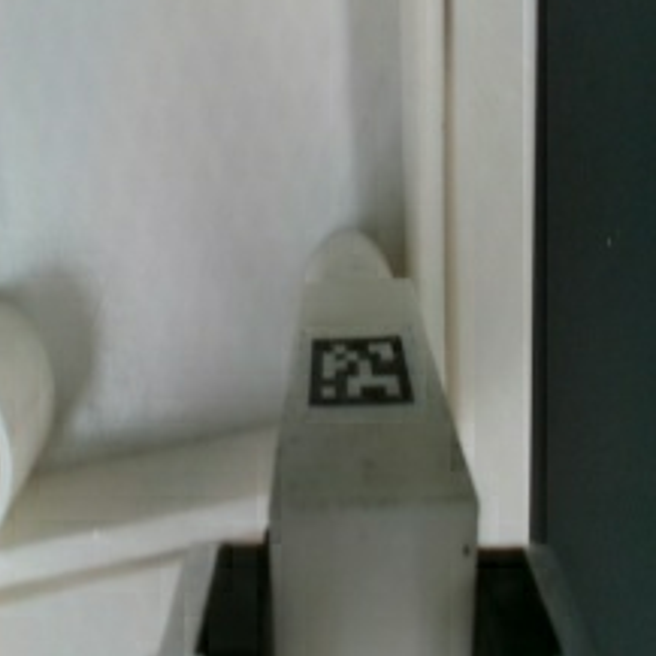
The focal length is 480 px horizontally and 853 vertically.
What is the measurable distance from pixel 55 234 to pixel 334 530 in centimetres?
12.5

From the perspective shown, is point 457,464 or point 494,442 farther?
point 494,442

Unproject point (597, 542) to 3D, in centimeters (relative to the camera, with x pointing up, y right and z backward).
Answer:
(-4.6, 10.3, -18.2)

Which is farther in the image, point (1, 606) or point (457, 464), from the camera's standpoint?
point (1, 606)

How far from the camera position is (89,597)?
145 millimetres

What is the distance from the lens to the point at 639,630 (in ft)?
0.625

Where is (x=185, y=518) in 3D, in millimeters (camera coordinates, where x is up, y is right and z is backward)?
(-32, -42, -142)

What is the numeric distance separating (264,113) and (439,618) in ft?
0.343

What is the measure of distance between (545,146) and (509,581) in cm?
10.5

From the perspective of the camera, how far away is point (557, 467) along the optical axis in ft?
0.575

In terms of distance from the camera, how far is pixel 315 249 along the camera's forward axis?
0.509 feet

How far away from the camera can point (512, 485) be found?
0.145 meters

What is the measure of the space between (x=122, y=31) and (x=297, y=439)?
0.104 m

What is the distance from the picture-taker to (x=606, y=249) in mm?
160

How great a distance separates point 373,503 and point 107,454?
12.8 centimetres

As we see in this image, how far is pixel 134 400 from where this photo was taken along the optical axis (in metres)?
0.162

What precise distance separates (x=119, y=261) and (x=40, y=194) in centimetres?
2.5

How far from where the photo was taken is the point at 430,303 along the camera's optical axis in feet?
0.437

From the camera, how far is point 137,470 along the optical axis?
0.159 metres

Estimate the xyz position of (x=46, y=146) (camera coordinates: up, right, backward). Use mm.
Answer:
(31, -86, -147)
